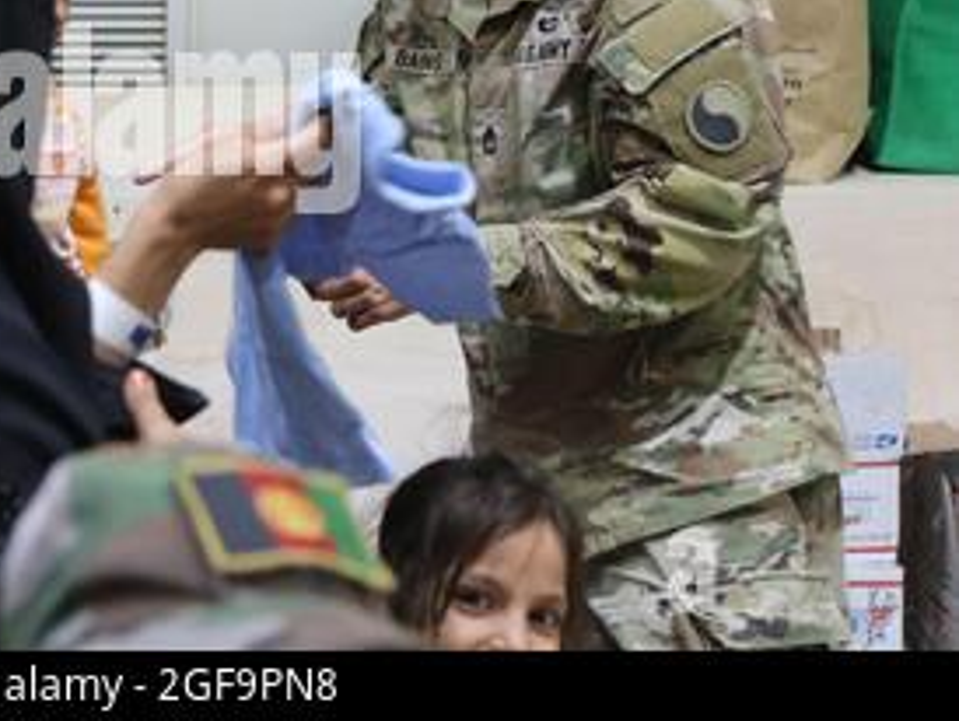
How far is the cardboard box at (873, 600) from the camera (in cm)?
681.2
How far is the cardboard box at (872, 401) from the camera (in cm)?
684.8
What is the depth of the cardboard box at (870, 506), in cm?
682.4
